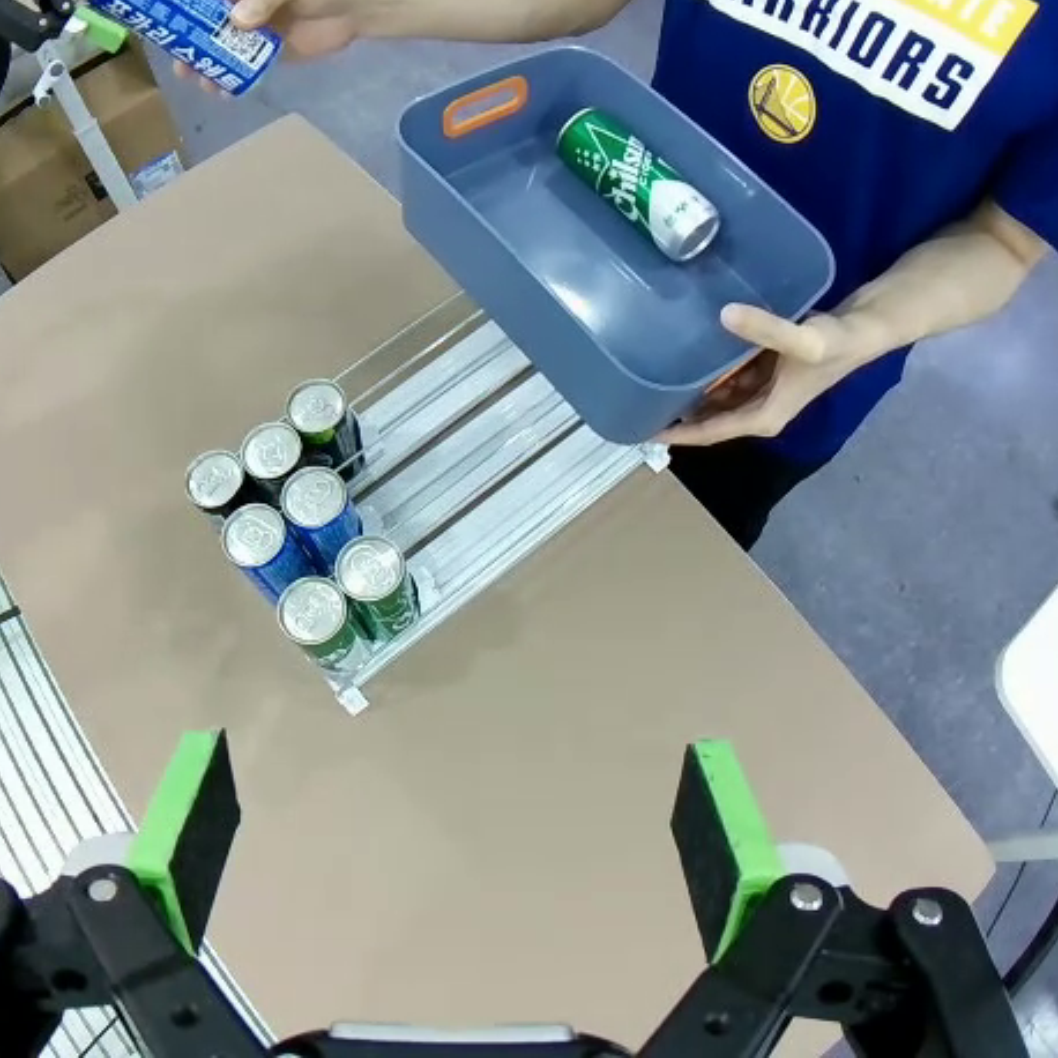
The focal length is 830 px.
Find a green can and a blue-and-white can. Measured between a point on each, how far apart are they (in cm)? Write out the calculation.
Green can: pixel (599, 146), depth: about 57.8 cm
Blue-and-white can: pixel (322, 516), depth: about 62.8 cm
Offset across the image: about 34.9 cm
Depth offset = 62.8 - 57.8 = 5.0 cm
Total distance = sqrt(offset across the image^2 + depth offset^2) = sqrt(34.9^2 + 5.0^2) = 35.3 cm
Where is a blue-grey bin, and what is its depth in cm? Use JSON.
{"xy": [606, 282], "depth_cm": 60.5}
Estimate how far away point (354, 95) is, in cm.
220.0
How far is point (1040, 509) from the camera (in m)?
1.652
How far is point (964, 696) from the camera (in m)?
1.532
